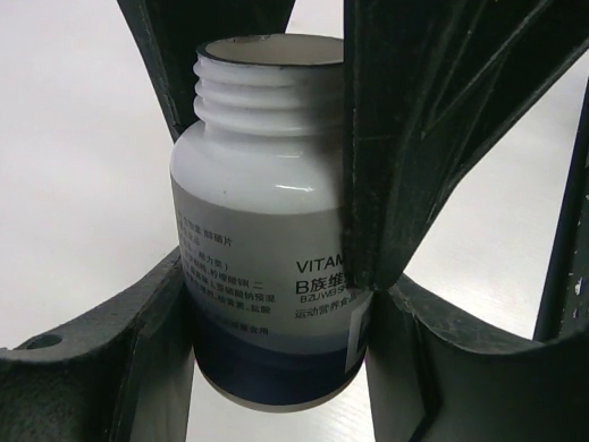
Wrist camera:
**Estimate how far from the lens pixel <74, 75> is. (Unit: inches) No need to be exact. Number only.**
19

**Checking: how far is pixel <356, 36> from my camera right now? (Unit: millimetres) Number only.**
62

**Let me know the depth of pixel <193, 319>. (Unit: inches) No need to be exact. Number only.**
4

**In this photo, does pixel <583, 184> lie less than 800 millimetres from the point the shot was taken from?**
Yes

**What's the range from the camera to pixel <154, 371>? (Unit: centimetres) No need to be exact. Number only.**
9

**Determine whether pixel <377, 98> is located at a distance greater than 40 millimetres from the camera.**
Yes

